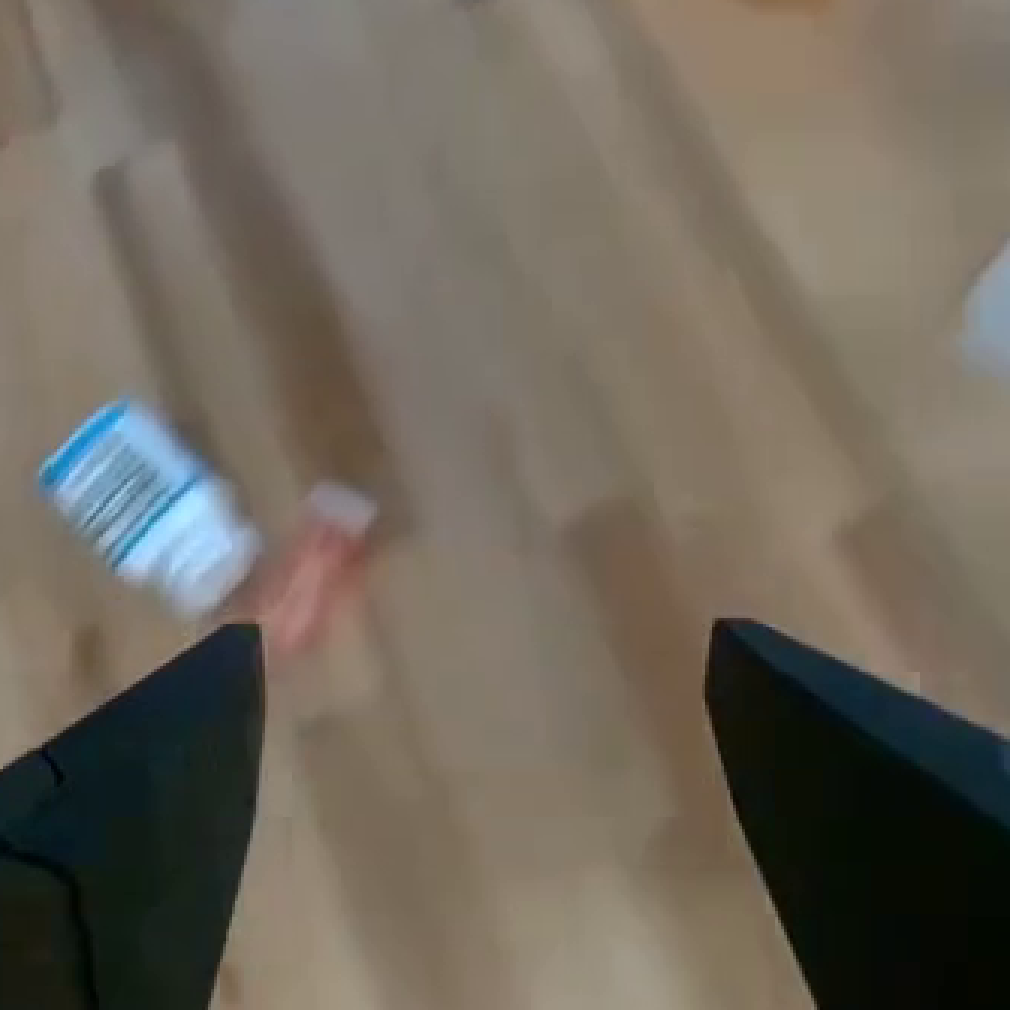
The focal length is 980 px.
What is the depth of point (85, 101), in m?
0.491
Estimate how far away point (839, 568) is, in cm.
36.8
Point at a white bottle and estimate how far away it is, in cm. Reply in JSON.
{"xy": [137, 492], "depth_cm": 38.1}
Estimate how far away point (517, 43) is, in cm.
45.6
